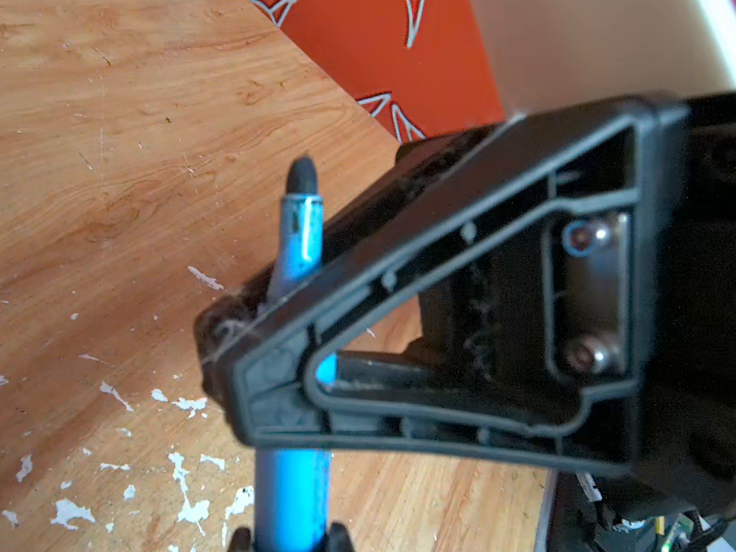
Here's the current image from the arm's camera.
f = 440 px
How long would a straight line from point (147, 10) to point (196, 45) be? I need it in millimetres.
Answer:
around 62 millimetres
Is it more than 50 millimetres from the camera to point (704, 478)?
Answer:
yes
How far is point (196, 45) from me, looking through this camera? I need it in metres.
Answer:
around 0.466 metres
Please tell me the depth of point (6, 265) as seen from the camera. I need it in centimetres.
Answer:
around 22.3 centimetres
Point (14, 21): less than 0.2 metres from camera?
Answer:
no
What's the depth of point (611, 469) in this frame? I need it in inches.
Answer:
around 3.9 inches
